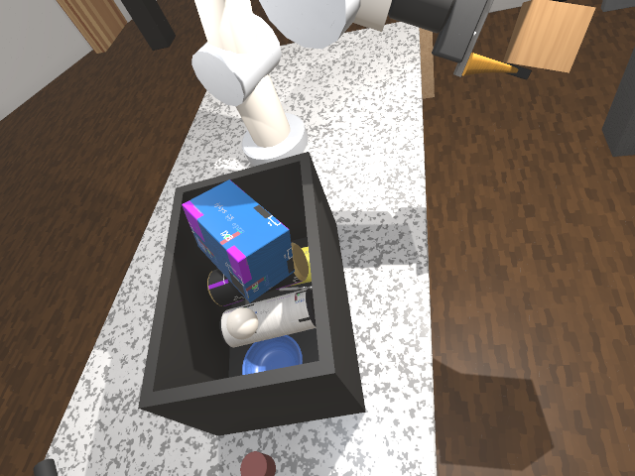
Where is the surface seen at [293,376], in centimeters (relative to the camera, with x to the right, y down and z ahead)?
(-2.2, 12.8, 36.3)

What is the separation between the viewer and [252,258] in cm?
41.9

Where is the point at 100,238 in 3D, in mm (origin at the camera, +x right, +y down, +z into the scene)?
(-980, 2, 1776)

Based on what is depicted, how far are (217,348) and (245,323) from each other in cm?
9.6

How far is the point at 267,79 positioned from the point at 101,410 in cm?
59.2

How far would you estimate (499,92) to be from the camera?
1.631 metres

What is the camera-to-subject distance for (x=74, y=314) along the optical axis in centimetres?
155.6

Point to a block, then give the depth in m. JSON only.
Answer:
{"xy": [548, 35], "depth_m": 0.369}

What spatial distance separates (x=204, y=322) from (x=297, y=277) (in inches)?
5.67

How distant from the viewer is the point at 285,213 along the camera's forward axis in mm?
611

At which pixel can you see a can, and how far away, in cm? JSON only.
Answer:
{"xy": [276, 317], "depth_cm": 50.9}

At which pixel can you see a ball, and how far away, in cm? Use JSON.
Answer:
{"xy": [242, 323], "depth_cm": 48.1}

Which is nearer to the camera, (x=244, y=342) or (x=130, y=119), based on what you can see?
(x=244, y=342)

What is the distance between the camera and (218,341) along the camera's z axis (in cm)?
55.5

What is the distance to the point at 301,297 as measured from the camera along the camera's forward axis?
50.8 cm

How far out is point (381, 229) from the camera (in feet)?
2.090

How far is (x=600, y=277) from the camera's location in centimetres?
111.1

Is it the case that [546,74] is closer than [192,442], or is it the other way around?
[192,442]

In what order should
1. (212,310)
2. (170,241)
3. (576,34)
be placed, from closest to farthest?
(576,34) < (170,241) < (212,310)

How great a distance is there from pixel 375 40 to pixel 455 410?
0.955m

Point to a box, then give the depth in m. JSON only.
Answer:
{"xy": [240, 239], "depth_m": 0.427}
